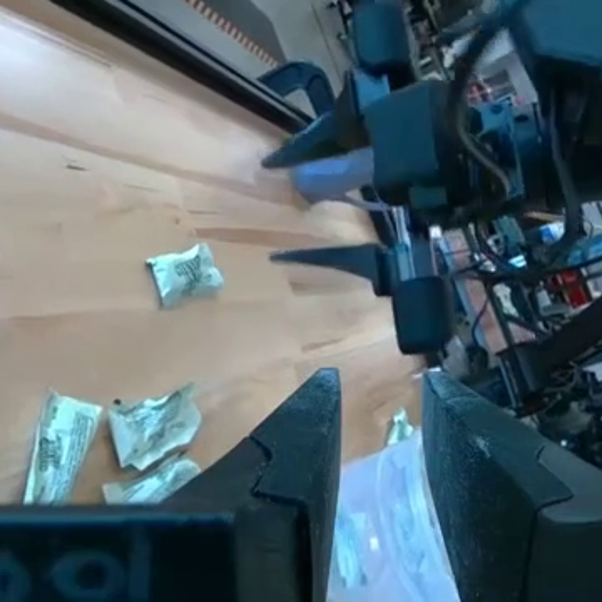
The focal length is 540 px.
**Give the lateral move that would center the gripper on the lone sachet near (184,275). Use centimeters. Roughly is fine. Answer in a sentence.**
The lateral shift required before the jaws line up with the lone sachet near (184,275) is 10 cm to the left.

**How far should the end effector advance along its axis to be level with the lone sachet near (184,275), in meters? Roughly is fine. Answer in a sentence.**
Ignoring sideways offset, the lone sachet near (184,275) is ahead of the fingertips along the gripper's pointing direction by 0.20 m.

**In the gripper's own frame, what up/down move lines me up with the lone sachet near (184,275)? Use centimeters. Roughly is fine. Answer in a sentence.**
The TCP, moving up or down in the end effector's frame to center on the lone sachet near (184,275), needs to go 3 cm down.

